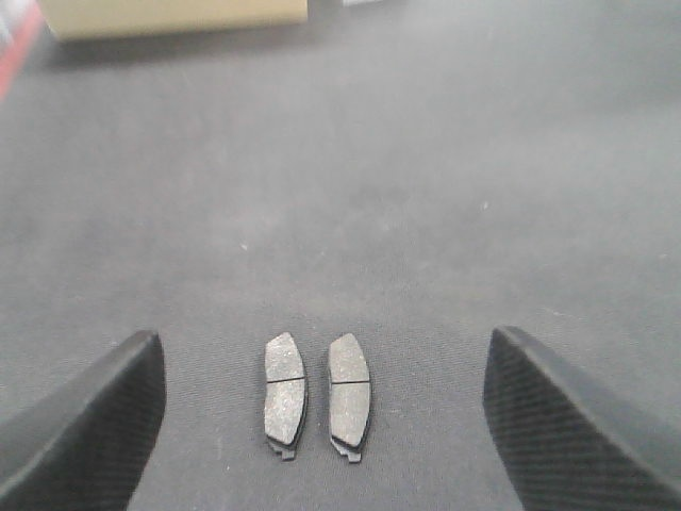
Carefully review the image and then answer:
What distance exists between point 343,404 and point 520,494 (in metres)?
0.347

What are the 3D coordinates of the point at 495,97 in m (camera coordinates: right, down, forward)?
(0.241, -0.195, 0.762)

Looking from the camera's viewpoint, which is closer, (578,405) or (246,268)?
(578,405)

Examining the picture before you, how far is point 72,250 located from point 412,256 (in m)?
0.370

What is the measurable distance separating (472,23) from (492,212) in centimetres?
47.8

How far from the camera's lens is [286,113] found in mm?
761

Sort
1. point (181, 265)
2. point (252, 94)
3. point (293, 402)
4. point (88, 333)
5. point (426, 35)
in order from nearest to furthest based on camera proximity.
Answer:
point (293, 402), point (88, 333), point (181, 265), point (252, 94), point (426, 35)

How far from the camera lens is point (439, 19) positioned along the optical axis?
94.5cm

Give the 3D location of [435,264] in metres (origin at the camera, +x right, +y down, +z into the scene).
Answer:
(0.112, 0.033, 0.546)

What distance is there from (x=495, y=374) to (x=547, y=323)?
0.411 m

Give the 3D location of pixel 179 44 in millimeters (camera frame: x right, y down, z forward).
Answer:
(-258, -329, 925)

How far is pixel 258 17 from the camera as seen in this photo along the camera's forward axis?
0.951 m

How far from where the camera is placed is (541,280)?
1.722 ft

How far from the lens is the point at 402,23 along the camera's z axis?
0.939 metres

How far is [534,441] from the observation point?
0.323 ft

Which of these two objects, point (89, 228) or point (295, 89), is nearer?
point (89, 228)

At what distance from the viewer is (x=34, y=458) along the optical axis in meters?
0.073

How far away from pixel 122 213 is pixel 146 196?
0.036 metres

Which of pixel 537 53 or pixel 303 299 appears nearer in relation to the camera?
pixel 303 299

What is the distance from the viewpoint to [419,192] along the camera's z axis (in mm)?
627

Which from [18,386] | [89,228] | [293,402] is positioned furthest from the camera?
[89,228]

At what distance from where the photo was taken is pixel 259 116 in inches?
29.80

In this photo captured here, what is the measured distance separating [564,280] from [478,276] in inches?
3.23
